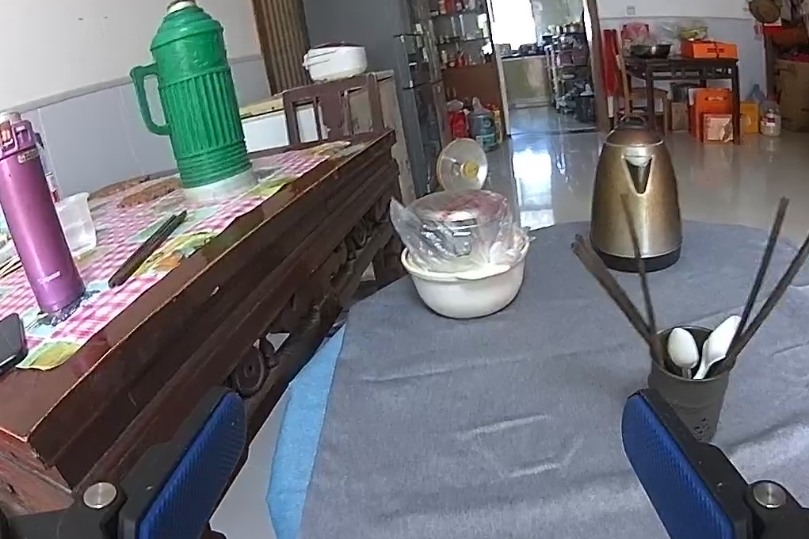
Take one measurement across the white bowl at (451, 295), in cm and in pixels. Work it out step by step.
True size ~ 14.9 cm
Edges: (414, 283), (520, 283)
Size in pixels = 520 - 414 = 106 px
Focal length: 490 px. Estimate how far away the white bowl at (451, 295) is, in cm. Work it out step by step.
Distance from the camera = focal length * true size / size in pixels = 490 * 14.9 / 106 = 68.9 cm
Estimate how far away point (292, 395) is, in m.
0.559
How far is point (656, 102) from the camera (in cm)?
404.1
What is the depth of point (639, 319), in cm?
38.1
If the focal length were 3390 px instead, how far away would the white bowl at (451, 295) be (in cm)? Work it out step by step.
Distance from the camera = focal length * true size / size in pixels = 3390 * 14.9 / 106 = 476.5 cm
